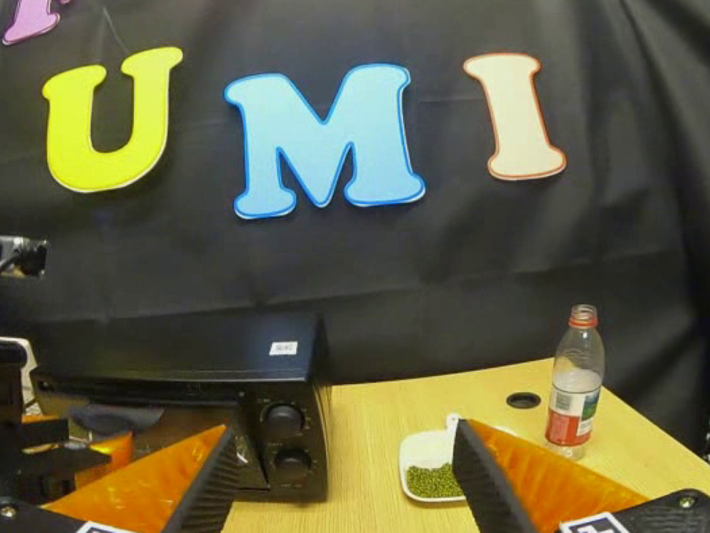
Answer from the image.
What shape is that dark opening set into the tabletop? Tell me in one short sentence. The dark opening in the tabletop is round.
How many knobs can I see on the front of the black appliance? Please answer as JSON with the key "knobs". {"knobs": 2}
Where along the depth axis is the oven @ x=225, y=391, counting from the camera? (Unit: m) The estimated depth of the oven @ x=225, y=391 from the camera is 0.380 meters.
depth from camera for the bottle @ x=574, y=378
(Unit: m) The camera's distance to the bottle @ x=574, y=378 comes out to 0.409 meters.
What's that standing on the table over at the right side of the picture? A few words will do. A clear plastic bottle
